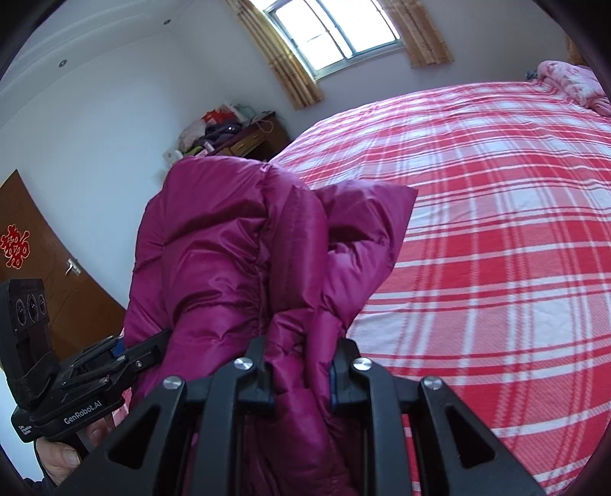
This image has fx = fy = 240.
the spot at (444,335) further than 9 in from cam no
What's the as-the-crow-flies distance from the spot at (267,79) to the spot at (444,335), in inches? 91.3
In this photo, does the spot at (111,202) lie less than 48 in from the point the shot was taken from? no
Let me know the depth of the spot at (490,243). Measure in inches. 7.0
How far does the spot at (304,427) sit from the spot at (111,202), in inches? 90.7
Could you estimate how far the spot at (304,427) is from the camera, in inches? 3.0
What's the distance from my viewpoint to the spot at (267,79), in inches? 65.2
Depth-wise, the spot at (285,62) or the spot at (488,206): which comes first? spot at (488,206)
